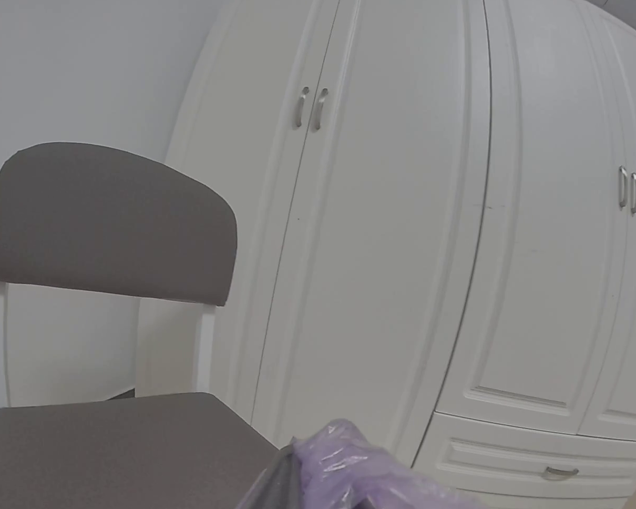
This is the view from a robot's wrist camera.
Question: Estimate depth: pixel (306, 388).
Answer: Somewhere near 550 mm.

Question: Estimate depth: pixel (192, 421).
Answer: Somewhere near 310 mm.

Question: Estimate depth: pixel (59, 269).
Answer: Somewhere near 266 mm.

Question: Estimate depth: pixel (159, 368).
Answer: Somewhere near 637 mm.

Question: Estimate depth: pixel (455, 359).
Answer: Somewhere near 496 mm.

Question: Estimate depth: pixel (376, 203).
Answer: Somewhere near 565 mm.

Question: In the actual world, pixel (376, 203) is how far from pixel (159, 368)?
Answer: The distance is about 697 mm.

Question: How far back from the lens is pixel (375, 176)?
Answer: 571 mm or so.

